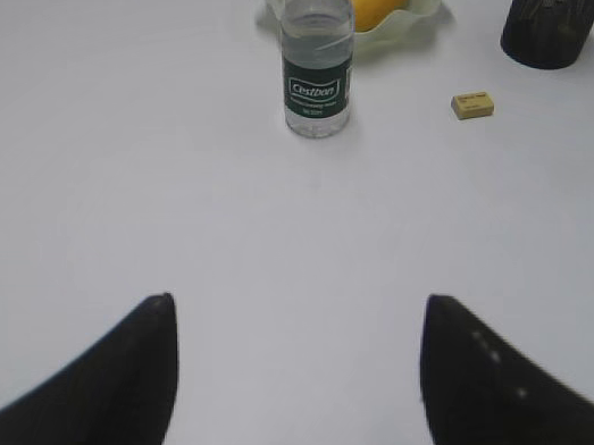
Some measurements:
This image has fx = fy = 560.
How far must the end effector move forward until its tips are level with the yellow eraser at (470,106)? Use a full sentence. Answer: Projected onto the approach axis, the distance from the fingertips to the yellow eraser at (470,106) comes to 38.9 centimeters.
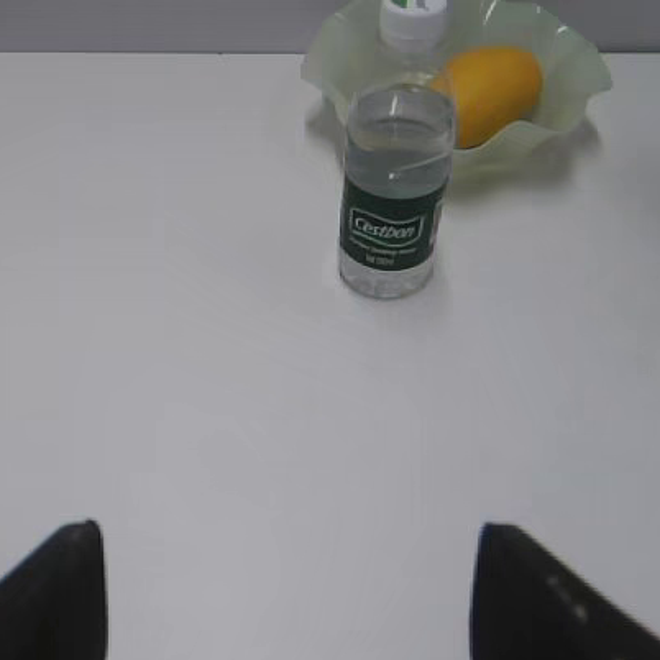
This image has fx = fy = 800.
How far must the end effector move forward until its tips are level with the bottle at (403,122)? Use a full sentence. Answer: Projected onto the approach axis, the distance from the fingertips to the bottle at (403,122) comes to 31.9 centimeters.
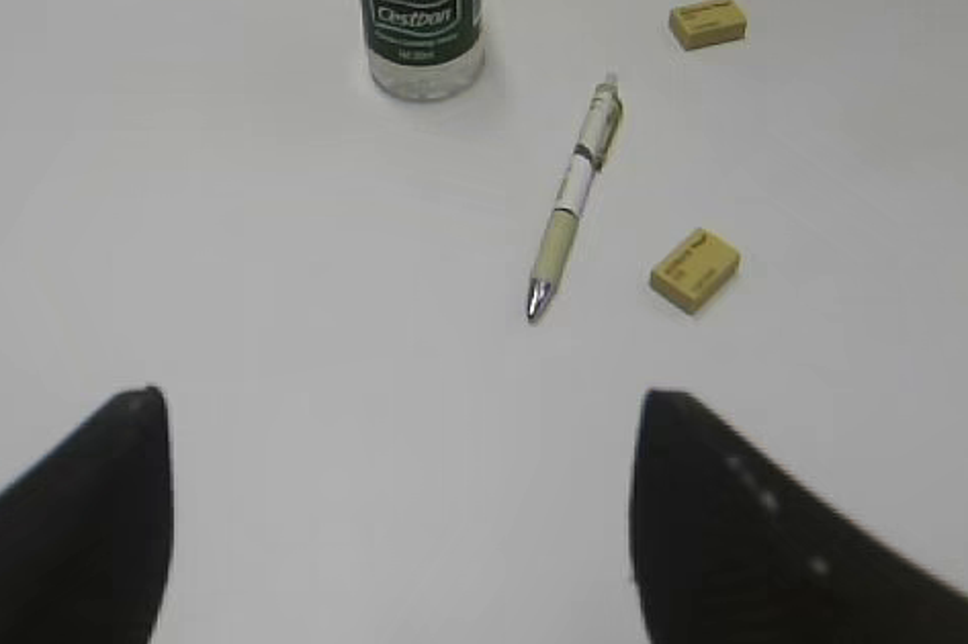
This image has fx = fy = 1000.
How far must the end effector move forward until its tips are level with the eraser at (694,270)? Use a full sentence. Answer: Projected onto the approach axis, the distance from the fingertips to the eraser at (694,270) comes to 25.7 centimeters.
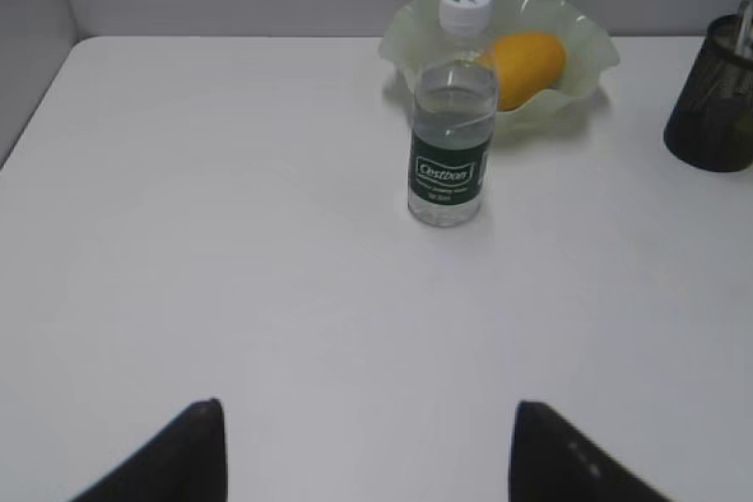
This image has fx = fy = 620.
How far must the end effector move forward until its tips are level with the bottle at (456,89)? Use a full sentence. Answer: Projected onto the approach axis, the distance from the fingertips to the bottle at (456,89) comes to 31.8 centimeters.
